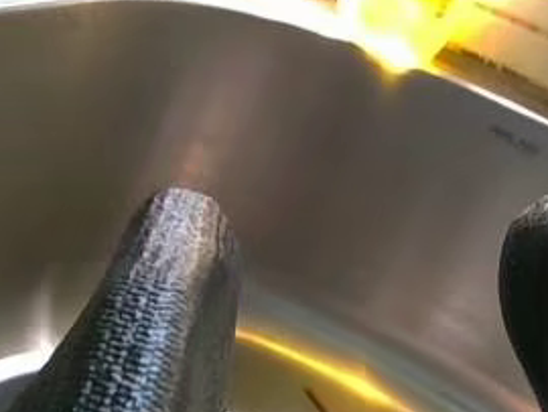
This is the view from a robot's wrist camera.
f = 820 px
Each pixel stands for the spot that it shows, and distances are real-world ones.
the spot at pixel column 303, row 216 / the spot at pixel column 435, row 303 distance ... 98 millimetres.
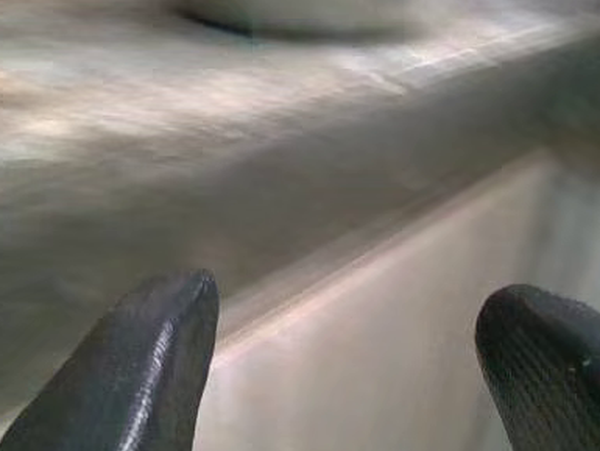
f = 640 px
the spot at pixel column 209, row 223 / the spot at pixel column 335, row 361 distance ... 146 millimetres.
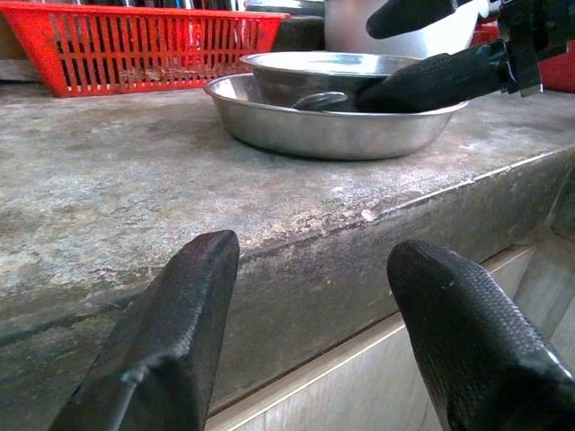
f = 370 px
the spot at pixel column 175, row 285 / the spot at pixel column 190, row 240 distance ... 71 millimetres.
